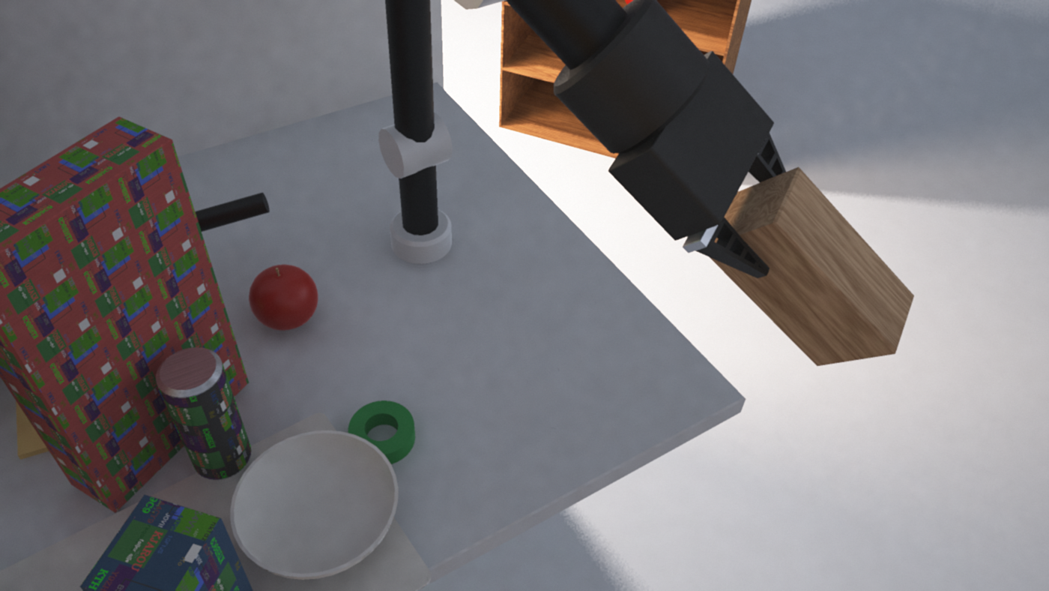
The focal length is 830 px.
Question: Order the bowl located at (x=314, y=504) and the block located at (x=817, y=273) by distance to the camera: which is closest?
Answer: The block

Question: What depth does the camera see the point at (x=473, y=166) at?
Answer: 111.9 cm

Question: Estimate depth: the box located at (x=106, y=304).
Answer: 64.0 cm

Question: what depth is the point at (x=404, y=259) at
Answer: 98.0 cm

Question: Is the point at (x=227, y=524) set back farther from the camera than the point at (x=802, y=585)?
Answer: No

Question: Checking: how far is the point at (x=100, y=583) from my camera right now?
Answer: 55.8 cm

